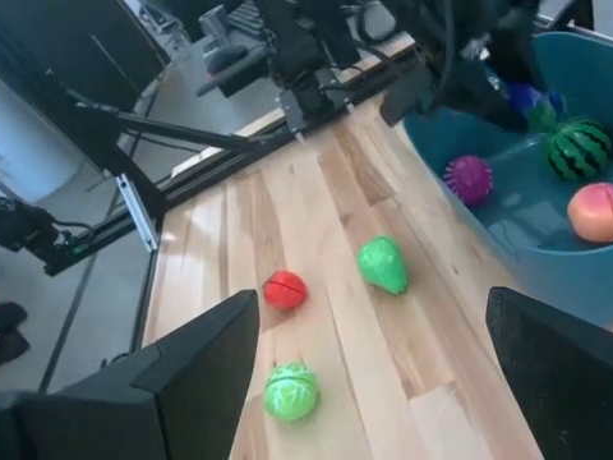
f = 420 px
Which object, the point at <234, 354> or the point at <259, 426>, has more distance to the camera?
The point at <259, 426>.
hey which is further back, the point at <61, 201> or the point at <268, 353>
The point at <61, 201>.
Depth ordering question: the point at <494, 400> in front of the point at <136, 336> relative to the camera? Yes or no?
Yes.
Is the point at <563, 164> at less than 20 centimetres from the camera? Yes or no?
No.
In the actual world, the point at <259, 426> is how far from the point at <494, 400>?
Roughly 21.6 centimetres.
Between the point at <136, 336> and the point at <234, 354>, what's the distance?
Roughly 56.8 centimetres.
